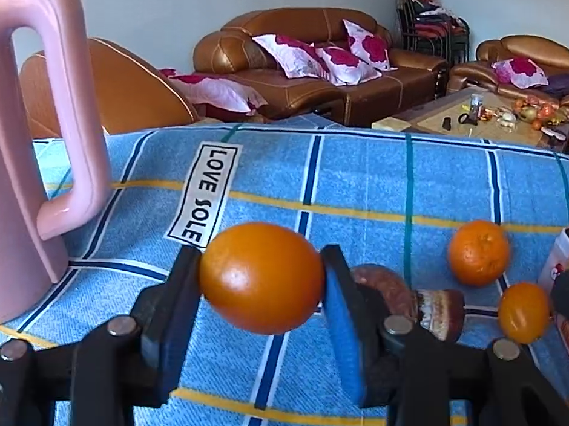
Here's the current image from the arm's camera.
| proximity winner the large orange at 261,273 vs the small orange at 523,309 | the large orange |
| true distance the large orange at 261,273 to the small orange at 523,309 | 18 centimetres |
| gripper opening for the large orange at 261,273 | 4 centimetres |
